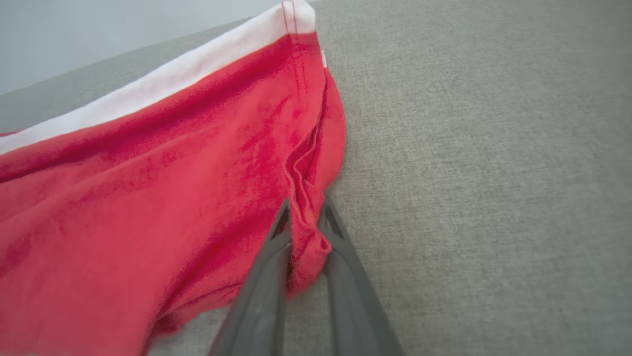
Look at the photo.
Of pixel 516,44 and pixel 178,14, the lower depth value goes to pixel 516,44.
Of pixel 488,255 and pixel 515,59, the lower depth value goes to pixel 488,255.
Of pixel 575,288 and pixel 348,104, the lower depth value goes to pixel 575,288.
From where the picture was taken, pixel 549,246 is about 9.1 centimeters away.
